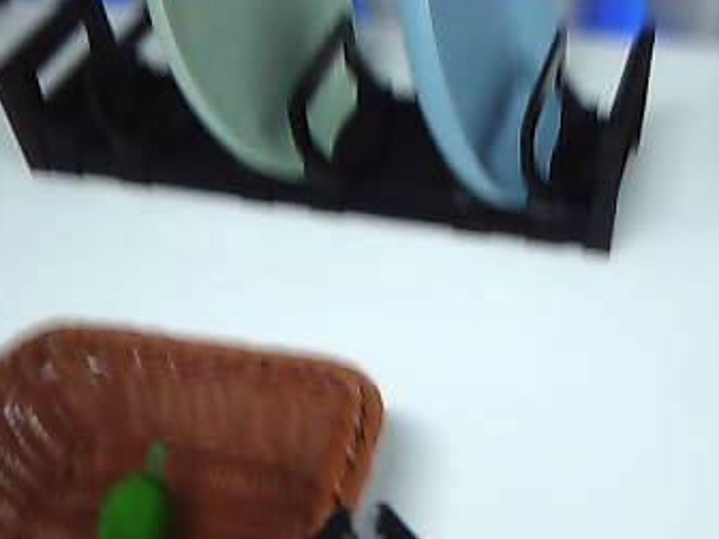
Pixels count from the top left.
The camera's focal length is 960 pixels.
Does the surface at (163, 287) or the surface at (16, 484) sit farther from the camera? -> the surface at (163, 287)
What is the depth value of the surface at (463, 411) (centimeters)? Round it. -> 50 cm
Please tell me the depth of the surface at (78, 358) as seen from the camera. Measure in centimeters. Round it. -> 48 cm
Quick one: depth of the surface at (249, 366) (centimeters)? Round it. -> 45 cm
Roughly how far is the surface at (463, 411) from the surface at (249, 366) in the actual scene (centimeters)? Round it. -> 12 cm
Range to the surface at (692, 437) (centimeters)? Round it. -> 47 cm
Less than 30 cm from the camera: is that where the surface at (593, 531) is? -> no
